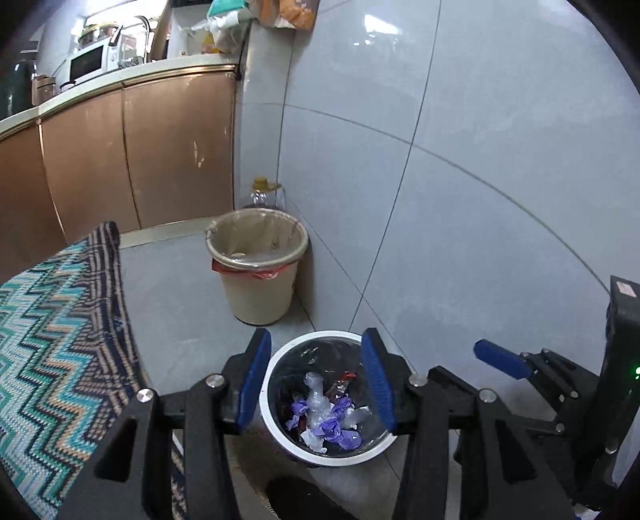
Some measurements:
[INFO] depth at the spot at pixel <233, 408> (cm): 6.6
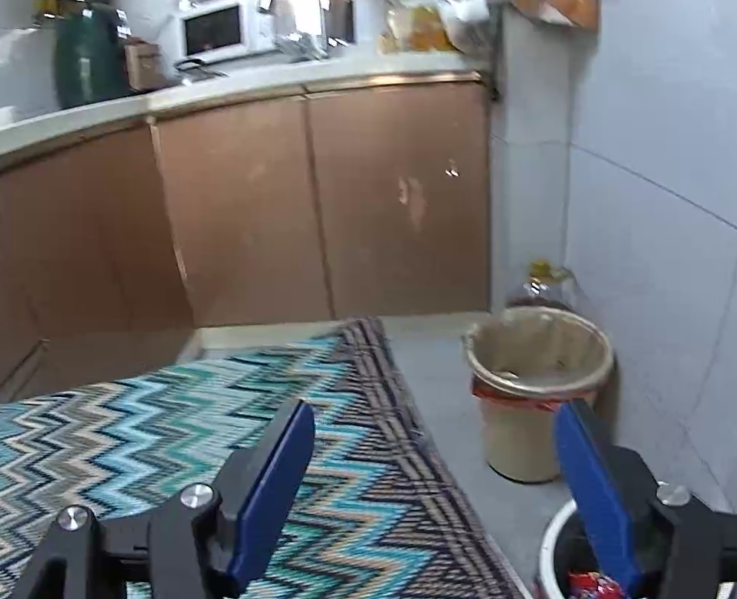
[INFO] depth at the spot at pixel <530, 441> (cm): 76.9
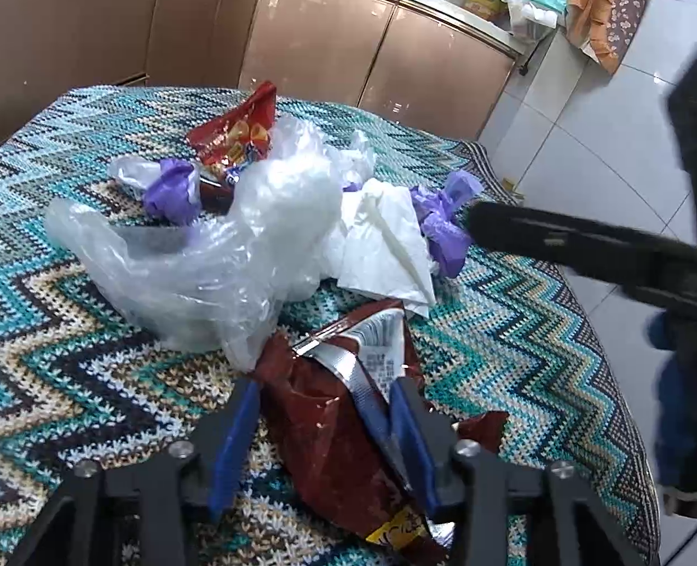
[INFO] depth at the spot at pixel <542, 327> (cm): 23.7
